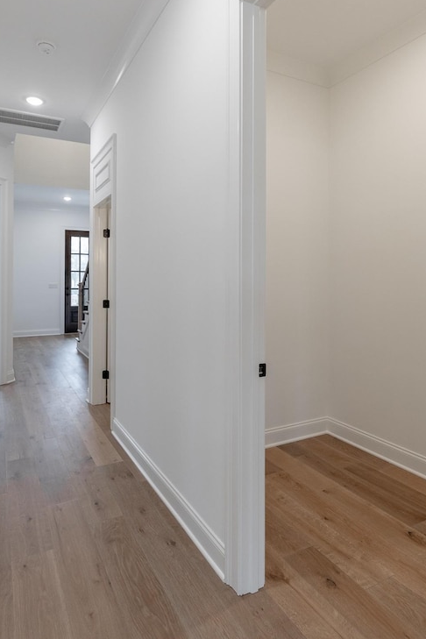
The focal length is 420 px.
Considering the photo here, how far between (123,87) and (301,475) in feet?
9.94

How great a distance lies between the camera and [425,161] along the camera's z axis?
2.62 meters

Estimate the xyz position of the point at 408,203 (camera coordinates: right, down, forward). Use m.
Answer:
(1.30, -0.78, 2.76)

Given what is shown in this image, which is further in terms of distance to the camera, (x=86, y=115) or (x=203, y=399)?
(x=86, y=115)

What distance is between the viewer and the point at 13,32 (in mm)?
2618

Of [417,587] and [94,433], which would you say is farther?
[94,433]

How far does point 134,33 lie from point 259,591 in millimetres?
3182

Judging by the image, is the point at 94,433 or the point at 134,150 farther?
the point at 94,433

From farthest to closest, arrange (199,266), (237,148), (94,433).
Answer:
(94,433)
(199,266)
(237,148)

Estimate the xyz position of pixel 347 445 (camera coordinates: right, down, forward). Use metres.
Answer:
(1.01, 0.94, 3.29)

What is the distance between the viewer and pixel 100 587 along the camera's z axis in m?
1.80

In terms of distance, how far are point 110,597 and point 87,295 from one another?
6560mm

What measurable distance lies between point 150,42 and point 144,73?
7.4 inches

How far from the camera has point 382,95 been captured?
284 cm

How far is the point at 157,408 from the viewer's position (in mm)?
2558

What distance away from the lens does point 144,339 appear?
2.72 meters

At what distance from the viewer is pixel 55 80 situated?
3.27 m

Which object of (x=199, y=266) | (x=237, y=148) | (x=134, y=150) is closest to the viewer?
(x=237, y=148)

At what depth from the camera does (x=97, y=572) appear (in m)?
1.88

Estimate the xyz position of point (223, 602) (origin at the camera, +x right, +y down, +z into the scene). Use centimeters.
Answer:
(3, 109, 172)

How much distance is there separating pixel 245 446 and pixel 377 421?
1783 mm

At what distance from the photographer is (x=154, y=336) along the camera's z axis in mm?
2547

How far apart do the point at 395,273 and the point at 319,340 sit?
813 mm
